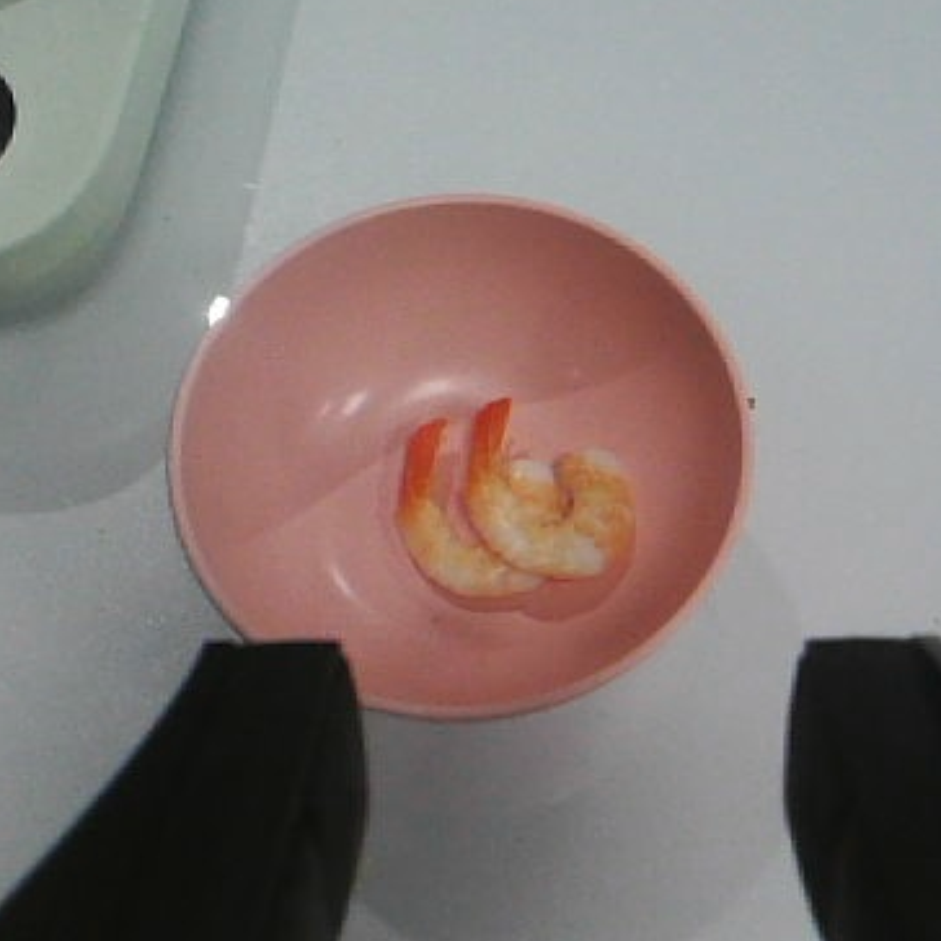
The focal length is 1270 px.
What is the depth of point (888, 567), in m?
0.35
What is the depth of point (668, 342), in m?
0.33
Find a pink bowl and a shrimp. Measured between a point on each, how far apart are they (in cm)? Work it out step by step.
Pink bowl: pixel (425, 308), depth: about 34.8 cm
Shrimp: pixel (572, 539), depth: about 32.9 cm
Gap in the image plane: about 7.3 cm
Depth gap = 34.8 - 32.9 = 1.9 cm
Total distance = sqrt(gap in the image plane^2 + depth gap^2) = sqrt(7.3^2 + 1.9^2) = 7.5 cm
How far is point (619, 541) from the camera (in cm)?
33.0
